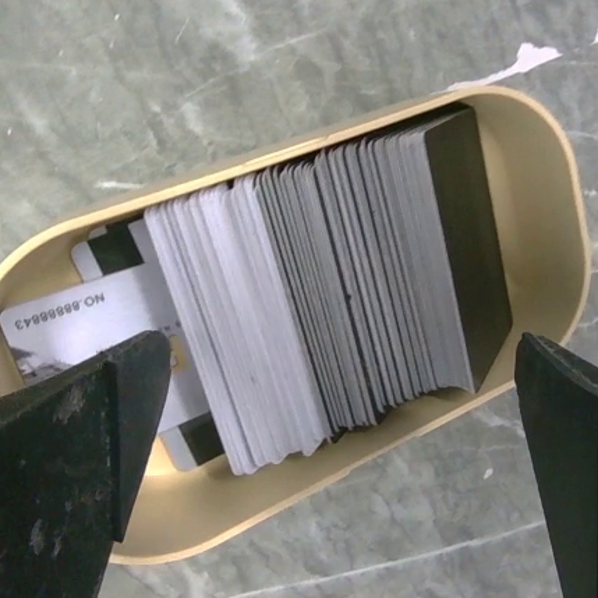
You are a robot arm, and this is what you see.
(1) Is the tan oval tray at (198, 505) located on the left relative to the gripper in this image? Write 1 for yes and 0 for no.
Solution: 1
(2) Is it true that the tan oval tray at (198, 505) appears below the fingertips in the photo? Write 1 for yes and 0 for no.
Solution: 1
